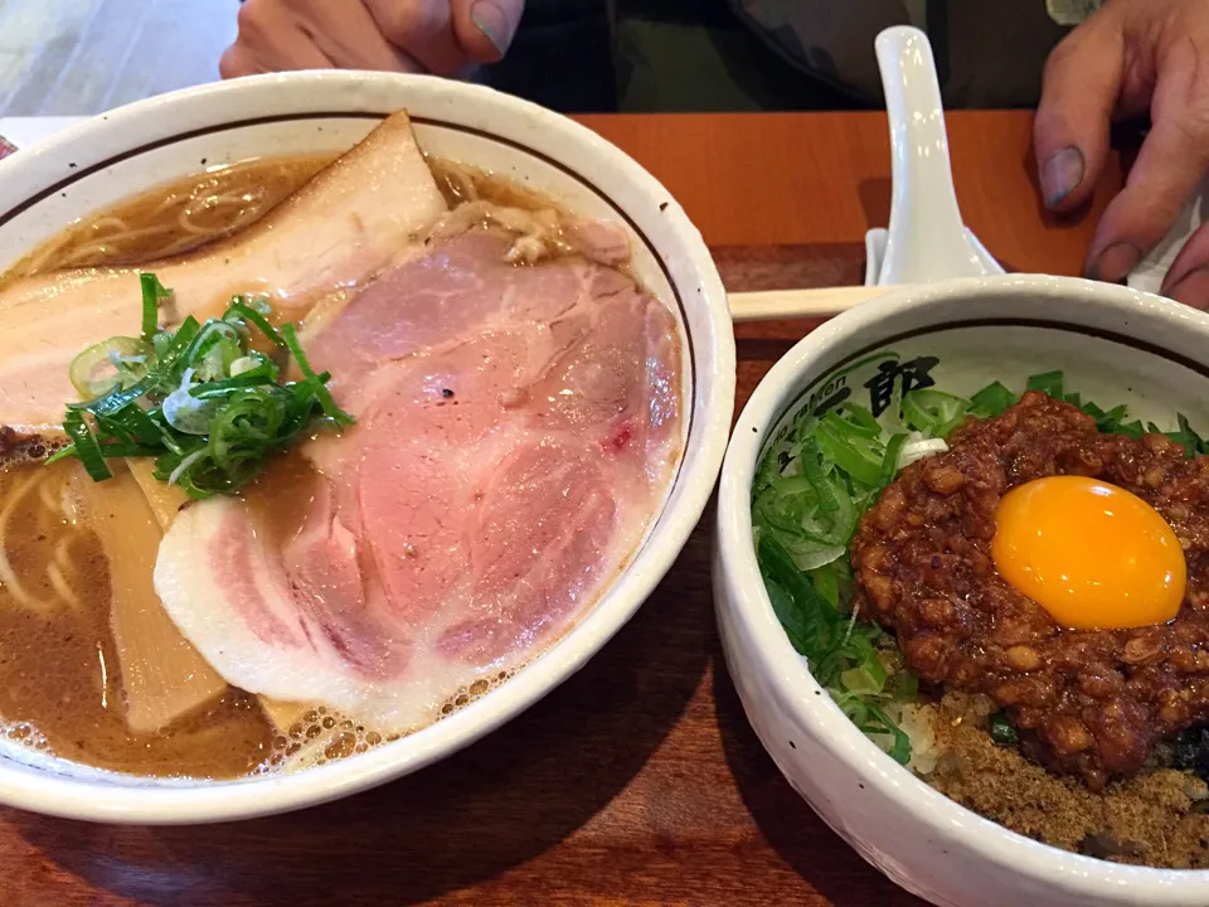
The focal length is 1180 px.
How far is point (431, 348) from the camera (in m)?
0.288
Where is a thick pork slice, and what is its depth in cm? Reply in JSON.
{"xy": [442, 486], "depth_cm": 26.6}
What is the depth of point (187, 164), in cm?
31.4
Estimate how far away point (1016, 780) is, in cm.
22.5
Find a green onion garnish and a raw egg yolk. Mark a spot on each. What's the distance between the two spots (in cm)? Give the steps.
Green onion garnish: pixel (195, 397), depth: about 25.8 cm
Raw egg yolk: pixel (1089, 554), depth: about 23.6 cm
Gap across the image: about 18.9 cm
Depth gap = 25.8 - 23.6 = 2.2 cm
Straight-line distance = sqrt(gap across the image^2 + depth gap^2) = sqrt(18.9^2 + 2.2^2) = 19.0 cm
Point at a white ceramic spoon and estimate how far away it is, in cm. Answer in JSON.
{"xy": [918, 176], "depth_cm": 33.5}
